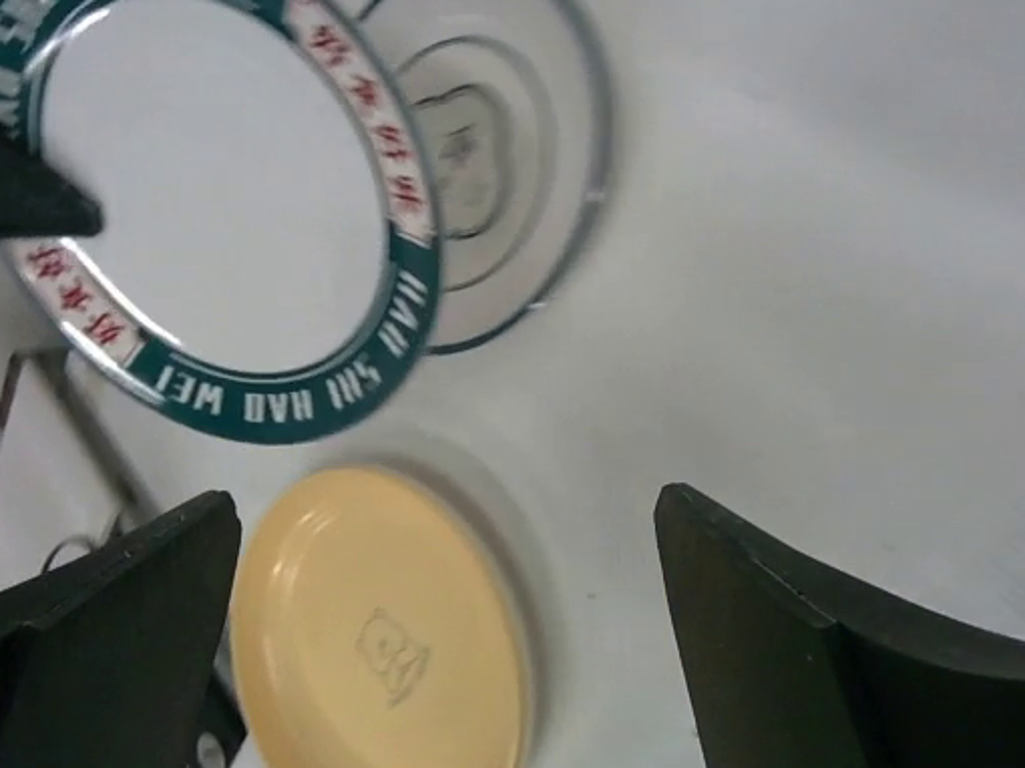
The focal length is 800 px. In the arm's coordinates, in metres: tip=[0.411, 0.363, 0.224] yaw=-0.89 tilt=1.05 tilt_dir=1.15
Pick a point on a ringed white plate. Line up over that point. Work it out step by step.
Ringed white plate: at (495, 51)
Where the gripper would land: (770, 453)
Offset right in the image ≈ -0.113 m
Offset up in the image ≈ 0.179 m
Image right, in the arm's axes = (cos(yaw), sin(yaw)) = (cos(-0.89), sin(-0.89)) = (0.629, -0.777)
Image up, in the arm's axes = (-sin(yaw), cos(yaw)) = (0.777, 0.629)
Move = offset right × image right + offset up × image up = -0.113 × (0.629, -0.777) + 0.179 × (0.777, 0.629) = (0.068, 0.200) m
Goal = tip + move = (0.411, 0.363) + (0.068, 0.200) = (0.479, 0.563) m
Length of the move = √(0.068² + 0.200²) = 0.211 m
Lined up already (within 0.02 m)? 0.211 ≥ 0.02, so no
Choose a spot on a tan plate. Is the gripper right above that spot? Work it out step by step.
Tan plate: at (378, 646)
Where the gripper would land: (770, 453)
Offset right in the image ≈ -0.207 m
Offset up in the image ≈ -0.108 m
Image right, in the arm's axes = (cos(yaw), sin(yaw)) = (cos(-0.89), sin(-0.89)) = (0.629, -0.777)
Image up, in the arm's axes = (-sin(yaw), cos(yaw)) = (0.777, 0.629)
Move = offset right × image right + offset up × image up = -0.207 × (0.629, -0.777) + (-0.108) × (0.777, 0.629) = (-0.214, 0.093) m
Goal = tip + move = (0.411, 0.363) + (-0.214, 0.093) = (0.197, 0.456) m
Length of the move = √((-0.214)² + 0.093²) = 0.233 m
Lined up (within 0.02 m)? 0.233 ≥ 0.02, so no
